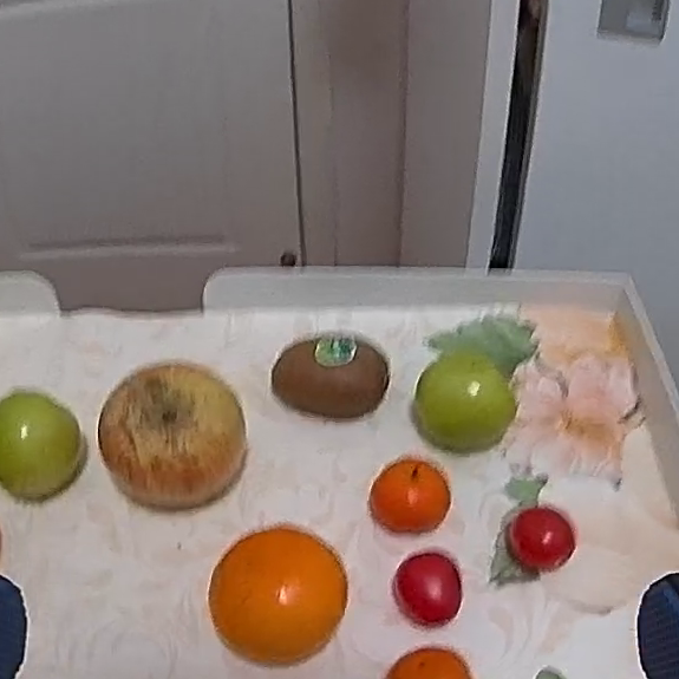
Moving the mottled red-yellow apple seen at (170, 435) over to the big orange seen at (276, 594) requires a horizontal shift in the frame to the right.
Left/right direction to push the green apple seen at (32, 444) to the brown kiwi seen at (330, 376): right.
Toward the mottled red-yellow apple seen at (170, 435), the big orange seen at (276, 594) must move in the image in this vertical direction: up.
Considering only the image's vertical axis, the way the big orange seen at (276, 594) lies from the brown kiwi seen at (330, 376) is down.
